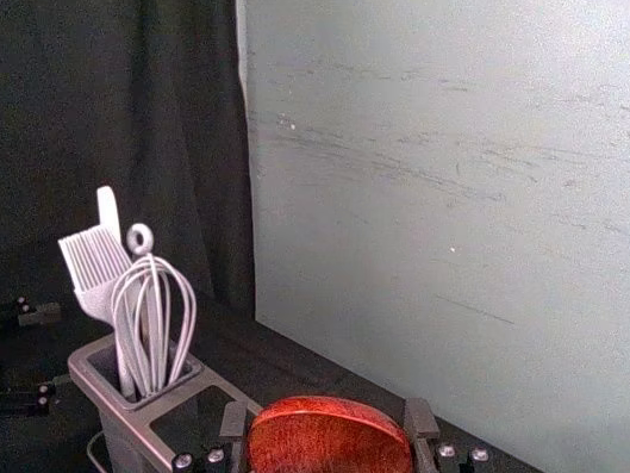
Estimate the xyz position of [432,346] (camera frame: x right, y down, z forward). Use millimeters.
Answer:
(205, 191, 822)

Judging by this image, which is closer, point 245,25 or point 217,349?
point 217,349

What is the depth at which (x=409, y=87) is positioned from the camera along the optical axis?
694 millimetres

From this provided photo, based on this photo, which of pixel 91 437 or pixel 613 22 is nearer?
pixel 91 437

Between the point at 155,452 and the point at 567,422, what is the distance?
69.4 centimetres

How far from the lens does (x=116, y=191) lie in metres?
0.837

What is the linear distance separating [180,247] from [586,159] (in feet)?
2.380

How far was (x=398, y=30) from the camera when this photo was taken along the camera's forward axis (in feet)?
2.219

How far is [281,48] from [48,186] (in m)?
0.458

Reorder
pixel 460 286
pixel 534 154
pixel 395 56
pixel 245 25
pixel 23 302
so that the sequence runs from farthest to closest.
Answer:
pixel 245 25 > pixel 460 286 > pixel 395 56 > pixel 534 154 > pixel 23 302

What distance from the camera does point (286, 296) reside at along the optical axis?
3.310 feet

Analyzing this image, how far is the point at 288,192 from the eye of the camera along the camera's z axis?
906 mm

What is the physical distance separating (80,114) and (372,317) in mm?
617

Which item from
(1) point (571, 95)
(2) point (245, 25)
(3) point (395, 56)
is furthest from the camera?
(2) point (245, 25)

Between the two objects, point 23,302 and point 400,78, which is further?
point 400,78

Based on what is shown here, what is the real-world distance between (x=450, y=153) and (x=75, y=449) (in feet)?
1.936

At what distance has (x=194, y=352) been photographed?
0.556m

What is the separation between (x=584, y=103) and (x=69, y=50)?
2.359 ft

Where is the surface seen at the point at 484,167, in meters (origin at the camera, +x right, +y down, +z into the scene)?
(0.236, -0.097, 0.668)

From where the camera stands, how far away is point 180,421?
264 millimetres

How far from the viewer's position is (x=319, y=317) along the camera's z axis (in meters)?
0.970

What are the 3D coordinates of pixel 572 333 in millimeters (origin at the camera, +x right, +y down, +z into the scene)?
(362, 136, 669)

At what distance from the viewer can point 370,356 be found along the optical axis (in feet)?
3.019
